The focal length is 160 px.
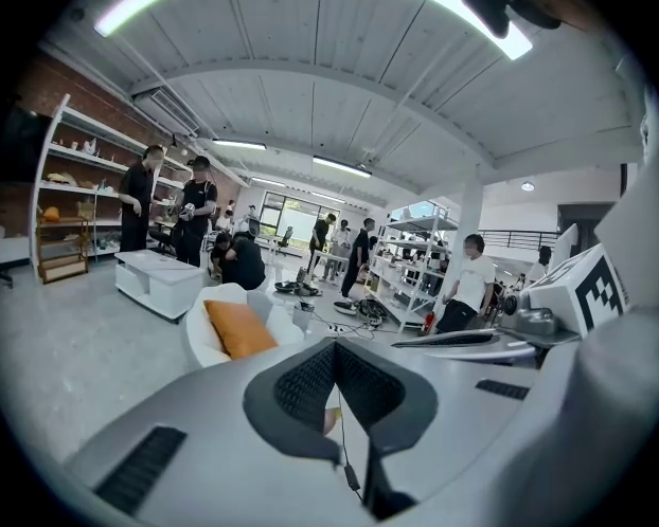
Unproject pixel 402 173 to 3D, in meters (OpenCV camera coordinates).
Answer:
(1.533, -1.924, 2.936)

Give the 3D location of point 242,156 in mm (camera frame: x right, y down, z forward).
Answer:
(-2579, -3149, 3833)

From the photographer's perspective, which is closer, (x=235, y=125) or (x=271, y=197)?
(x=235, y=125)

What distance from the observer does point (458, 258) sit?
198.7 cm

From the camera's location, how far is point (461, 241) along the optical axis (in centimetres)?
197.7

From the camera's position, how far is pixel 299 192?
15.926ft

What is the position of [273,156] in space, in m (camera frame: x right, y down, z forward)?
(-1.468, -2.817, 3.604)

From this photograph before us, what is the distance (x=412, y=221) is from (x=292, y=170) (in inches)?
146.69

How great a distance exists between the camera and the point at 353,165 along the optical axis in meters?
2.99

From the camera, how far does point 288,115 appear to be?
2.00 meters

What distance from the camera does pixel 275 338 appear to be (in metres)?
1.11

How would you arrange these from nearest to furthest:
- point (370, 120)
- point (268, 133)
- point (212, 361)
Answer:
point (212, 361)
point (370, 120)
point (268, 133)

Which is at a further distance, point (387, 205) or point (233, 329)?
point (387, 205)

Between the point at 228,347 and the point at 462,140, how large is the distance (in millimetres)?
2923

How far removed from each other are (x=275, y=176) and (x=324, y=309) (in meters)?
4.36

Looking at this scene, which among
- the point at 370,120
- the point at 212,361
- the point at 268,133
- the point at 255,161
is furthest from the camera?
the point at 255,161

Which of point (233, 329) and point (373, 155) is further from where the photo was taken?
point (373, 155)

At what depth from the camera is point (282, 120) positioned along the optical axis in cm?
212.8

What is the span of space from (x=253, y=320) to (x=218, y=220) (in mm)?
4451

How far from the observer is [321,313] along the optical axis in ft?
7.41

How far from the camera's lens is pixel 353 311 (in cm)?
237.7

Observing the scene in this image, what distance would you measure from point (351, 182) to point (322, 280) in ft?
9.52

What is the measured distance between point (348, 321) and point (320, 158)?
2.87 m
